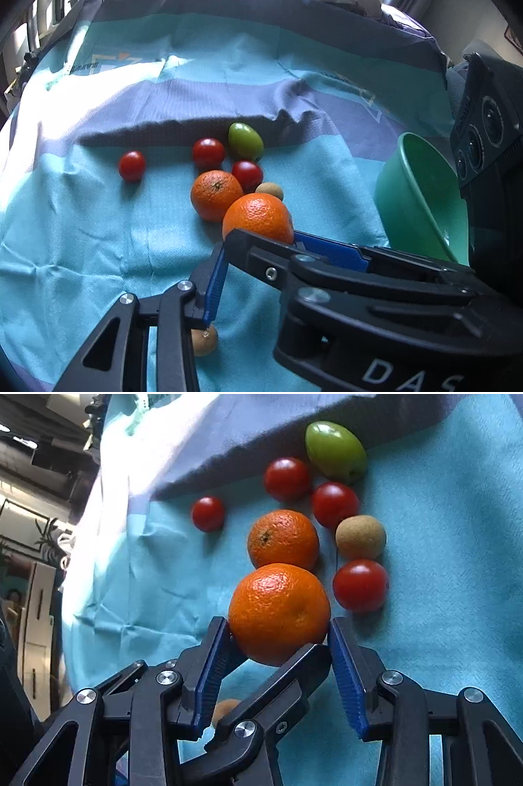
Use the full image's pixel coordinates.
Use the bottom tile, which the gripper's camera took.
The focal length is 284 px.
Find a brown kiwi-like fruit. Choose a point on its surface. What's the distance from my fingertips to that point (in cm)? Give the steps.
Where the fingertips would meet: at (282, 630), depth ≈ 12.9 cm
Brown kiwi-like fruit: at (360, 536), depth ≈ 13.9 cm
Forward = object depth − fingertip depth = 13.9 − 12.9 = 1.0 cm
Right of the fingertips ≈ 4.0 cm
Down from the fingertips ≈ -4.5 cm
Distance = √(forward² + right² + down²) = √(1.0² + 4.0² + (-4.5)²) = 6.1 cm
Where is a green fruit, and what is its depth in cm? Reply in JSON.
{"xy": [335, 450], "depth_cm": 15.8}
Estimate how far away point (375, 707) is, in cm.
6.9
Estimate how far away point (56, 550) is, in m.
1.72
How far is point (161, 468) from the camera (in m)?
0.34
